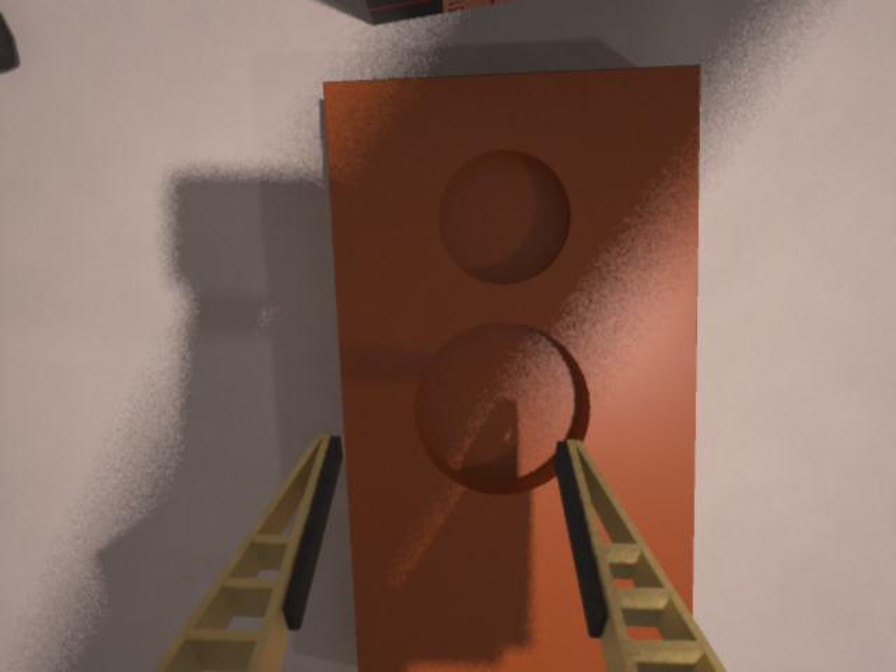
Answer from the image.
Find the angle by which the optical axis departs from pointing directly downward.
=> approx. 6 deg
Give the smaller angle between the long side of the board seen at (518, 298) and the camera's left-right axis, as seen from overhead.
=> approx. 88 deg
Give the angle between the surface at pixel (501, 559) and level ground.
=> approx. 0 deg
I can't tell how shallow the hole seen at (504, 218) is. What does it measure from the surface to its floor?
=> approx. 0.7 cm
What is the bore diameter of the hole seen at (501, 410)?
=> approx. 4.7 cm
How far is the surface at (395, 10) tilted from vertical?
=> approx. 0 deg
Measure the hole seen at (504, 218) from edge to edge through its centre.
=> approx. 3.4 cm
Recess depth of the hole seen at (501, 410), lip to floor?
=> approx. 0.9 cm
